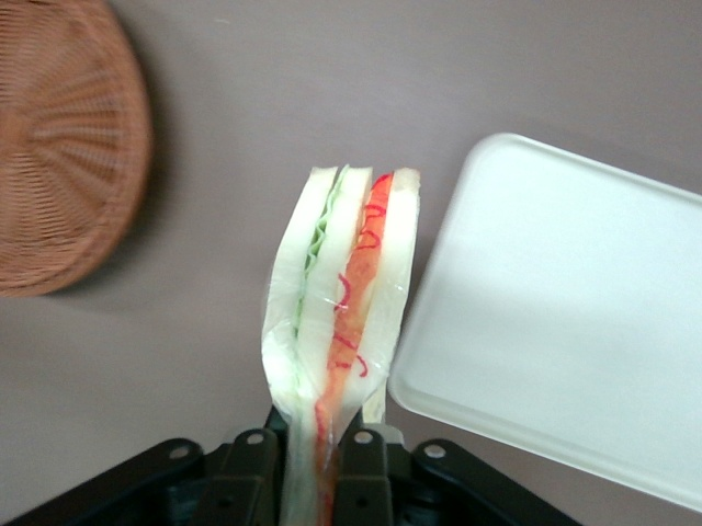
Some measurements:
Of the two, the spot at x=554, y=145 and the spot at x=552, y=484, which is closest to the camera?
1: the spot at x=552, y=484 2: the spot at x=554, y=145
2
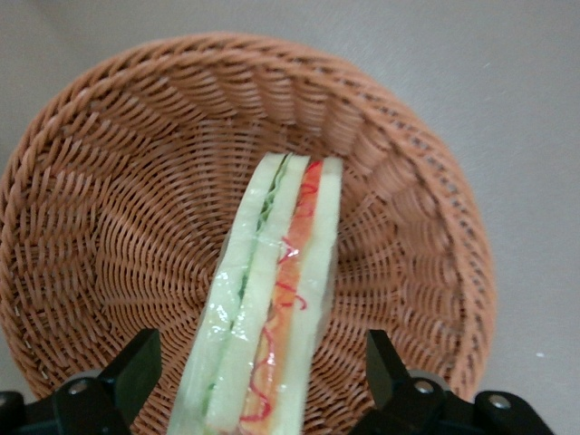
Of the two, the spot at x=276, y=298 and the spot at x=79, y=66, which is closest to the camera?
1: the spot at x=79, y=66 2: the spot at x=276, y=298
2
